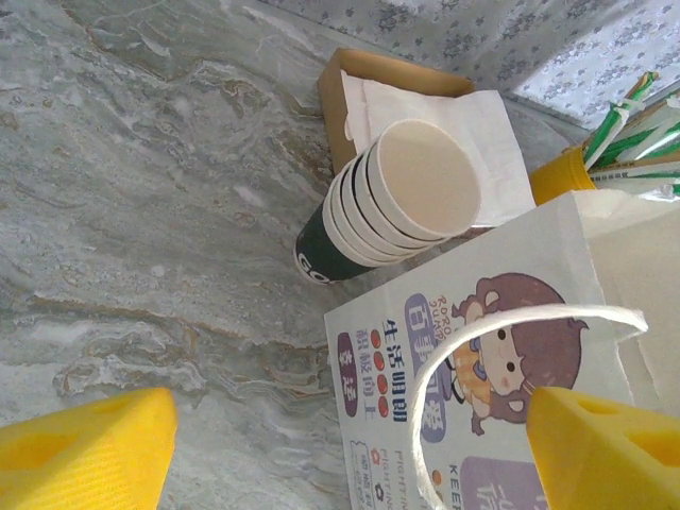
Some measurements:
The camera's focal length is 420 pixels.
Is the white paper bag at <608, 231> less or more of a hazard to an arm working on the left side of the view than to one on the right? less
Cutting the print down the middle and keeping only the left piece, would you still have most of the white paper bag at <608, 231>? no
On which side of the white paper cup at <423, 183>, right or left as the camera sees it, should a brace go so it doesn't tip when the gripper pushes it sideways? right
